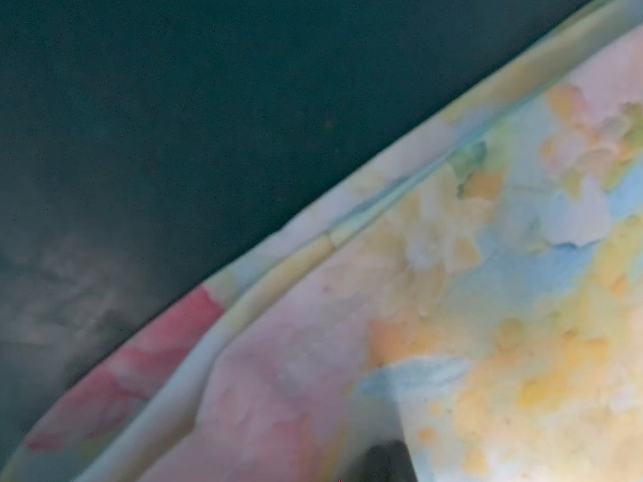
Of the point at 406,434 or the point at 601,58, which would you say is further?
the point at 406,434

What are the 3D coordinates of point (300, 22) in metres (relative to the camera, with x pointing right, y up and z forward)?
(-0.003, 0.036, 0.066)

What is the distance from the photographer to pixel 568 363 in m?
0.09

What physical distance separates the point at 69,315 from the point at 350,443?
2.55 inches

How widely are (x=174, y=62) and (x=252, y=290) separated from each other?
0.04 m

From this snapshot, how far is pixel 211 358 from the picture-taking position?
8.3 centimetres

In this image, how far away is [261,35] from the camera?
6.6 cm

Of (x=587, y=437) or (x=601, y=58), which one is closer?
(x=601, y=58)

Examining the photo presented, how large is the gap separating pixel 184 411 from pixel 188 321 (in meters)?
0.02

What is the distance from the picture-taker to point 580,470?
9.8cm

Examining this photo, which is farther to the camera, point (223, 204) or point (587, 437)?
point (587, 437)

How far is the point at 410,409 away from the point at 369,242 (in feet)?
0.14

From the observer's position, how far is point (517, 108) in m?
0.07

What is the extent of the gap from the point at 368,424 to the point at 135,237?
65 mm

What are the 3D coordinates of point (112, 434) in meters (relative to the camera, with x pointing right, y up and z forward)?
(-0.042, -0.038, 0.085)

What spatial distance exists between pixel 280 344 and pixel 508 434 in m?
0.07

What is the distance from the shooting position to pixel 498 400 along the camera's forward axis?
0.299 feet

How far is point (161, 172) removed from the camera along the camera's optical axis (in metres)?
0.07

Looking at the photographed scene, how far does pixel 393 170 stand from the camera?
0.245ft

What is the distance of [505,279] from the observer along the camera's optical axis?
3.25 inches

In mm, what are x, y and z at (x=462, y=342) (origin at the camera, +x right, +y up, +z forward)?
(35, -24, 86)
